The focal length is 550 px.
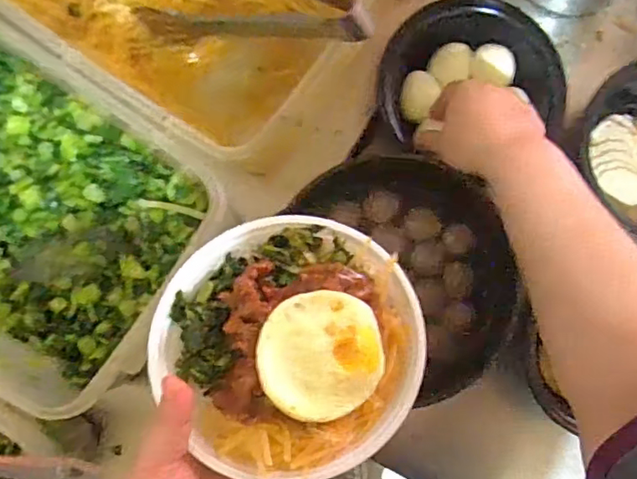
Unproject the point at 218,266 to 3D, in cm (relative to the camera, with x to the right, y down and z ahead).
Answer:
(-5.8, 1.8, 36.0)

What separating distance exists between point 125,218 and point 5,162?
97 millimetres

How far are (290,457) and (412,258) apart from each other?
9.07 inches

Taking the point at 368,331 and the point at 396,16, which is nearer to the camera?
the point at 368,331

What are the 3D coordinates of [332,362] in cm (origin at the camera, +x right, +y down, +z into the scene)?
(1.0, 7.3, 32.6)

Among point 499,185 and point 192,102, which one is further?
point 192,102

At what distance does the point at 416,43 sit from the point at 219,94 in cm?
18.2

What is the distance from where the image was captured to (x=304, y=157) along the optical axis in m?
0.521

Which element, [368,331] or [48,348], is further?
[48,348]

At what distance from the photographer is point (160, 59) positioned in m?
0.526

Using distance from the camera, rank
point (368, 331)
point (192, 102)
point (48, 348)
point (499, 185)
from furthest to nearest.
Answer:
1. point (192, 102)
2. point (48, 348)
3. point (499, 185)
4. point (368, 331)

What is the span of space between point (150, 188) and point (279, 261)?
0.182 meters

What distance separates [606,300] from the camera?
0.961 feet

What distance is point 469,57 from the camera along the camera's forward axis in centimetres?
52.4

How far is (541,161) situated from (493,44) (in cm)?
21.0

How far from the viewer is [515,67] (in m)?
0.515

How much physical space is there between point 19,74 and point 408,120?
12.50 inches

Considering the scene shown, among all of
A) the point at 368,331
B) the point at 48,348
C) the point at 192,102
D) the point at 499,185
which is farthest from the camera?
the point at 192,102

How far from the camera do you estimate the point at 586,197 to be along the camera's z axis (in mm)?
338

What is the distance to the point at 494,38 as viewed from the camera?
530 millimetres

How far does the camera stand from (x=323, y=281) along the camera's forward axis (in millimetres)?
347

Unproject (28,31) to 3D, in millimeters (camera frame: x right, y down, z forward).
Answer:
(-192, -139, 441)

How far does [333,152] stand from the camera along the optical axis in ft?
1.703
